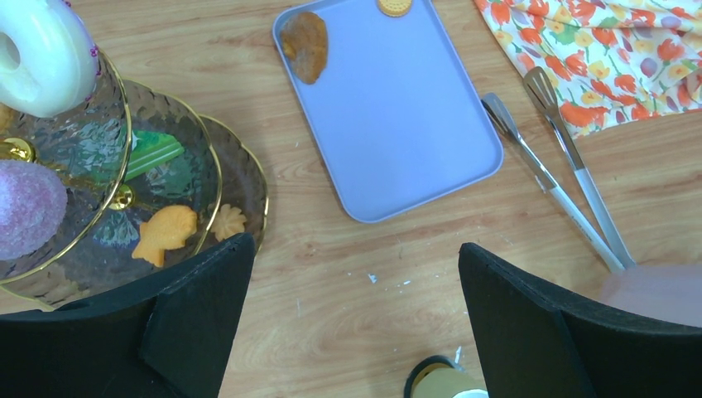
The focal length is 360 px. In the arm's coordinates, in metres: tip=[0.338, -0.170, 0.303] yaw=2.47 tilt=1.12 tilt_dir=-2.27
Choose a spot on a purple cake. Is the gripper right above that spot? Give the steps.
Purple cake: at (32, 190)
Going straight down, the gripper lands at: (341, 276)
Gap right in the image ≈ -0.168 m
Gap up in the image ≈ 0.030 m
Image right, in the arm's axes = (cos(yaw), sin(yaw)) = (cos(2.47), sin(2.47)) = (-0.783, 0.622)
Image up, in the arm's axes = (-sin(yaw), cos(yaw)) = (-0.622, -0.783)
Move = gap right * image right + gap up * image up = -0.168 * (-0.783, 0.622) + 0.030 * (-0.622, -0.783) = (0.113, -0.128) m
Goal = tip + move = (0.338, -0.170) + (0.113, -0.128) = (0.451, -0.298) m
Distance to move = sqrt(0.113^2 + (-0.128)^2) = 0.171 m
Lined up (within 0.02 m)? 0.171 >= 0.02, so no
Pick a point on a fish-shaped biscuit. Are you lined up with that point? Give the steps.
Fish-shaped biscuit: at (169, 228)
Going straight down, the gripper lands at: (341, 276)
Gap right in the image ≈ -0.147 m
Gap up in the image ≈ 0.030 m
Image right, in the arm's axes = (cos(yaw), sin(yaw)) = (cos(2.47), sin(2.47)) = (-0.783, 0.622)
Image up, in the arm's axes = (-sin(yaw), cos(yaw)) = (-0.622, -0.783)
Move = gap right * image right + gap up * image up = -0.147 * (-0.783, 0.622) + 0.030 * (-0.622, -0.783) = (0.096, -0.115) m
Goal = tip + move = (0.338, -0.170) + (0.096, -0.115) = (0.434, -0.285) m
Distance to move = sqrt(0.096^2 + (-0.115)^2) = 0.150 m
Lined up (within 0.02 m)? 0.150 >= 0.02, so no
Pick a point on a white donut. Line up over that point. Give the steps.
White donut: at (47, 45)
Going straight down, the gripper lands at: (341, 276)
Gap right in the image ≈ -0.156 m
Gap up in the image ≈ 0.098 m
Image right, in the arm's axes = (cos(yaw), sin(yaw)) = (cos(2.47), sin(2.47)) = (-0.783, 0.622)
Image up, in the arm's axes = (-sin(yaw), cos(yaw)) = (-0.622, -0.783)
Move = gap right * image right + gap up * image up = -0.156 * (-0.783, 0.622) + 0.098 * (-0.622, -0.783) = (0.061, -0.174) m
Goal = tip + move = (0.338, -0.170) + (0.061, -0.174) = (0.399, -0.344) m
Distance to move = sqrt(0.061^2 + (-0.174)^2) = 0.184 m
Lined up already (within 0.02 m)? 0.184 >= 0.02, so no
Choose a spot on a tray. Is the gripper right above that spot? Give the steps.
Tray: at (403, 130)
Going straight down, the gripper lands at: (341, 276)
Gap right in the image ≈ 0.075 m
Gap up in the image ≈ 0.187 m
Image right, in the arm's axes = (cos(yaw), sin(yaw)) = (cos(2.47), sin(2.47)) = (-0.783, 0.622)
Image up, in the arm's axes = (-sin(yaw), cos(yaw)) = (-0.622, -0.783)
Move = gap right * image right + gap up * image up = 0.075 * (-0.783, 0.622) + 0.187 * (-0.622, -0.783) = (-0.175, -0.100) m
Goal = tip + move = (0.338, -0.170) + (-0.175, -0.100) = (0.163, -0.270) m
Distance to move = sqrt((-0.175)^2 + (-0.100)^2) = 0.202 m
Lined up (within 0.02 m)? 0.202 >= 0.02, so no
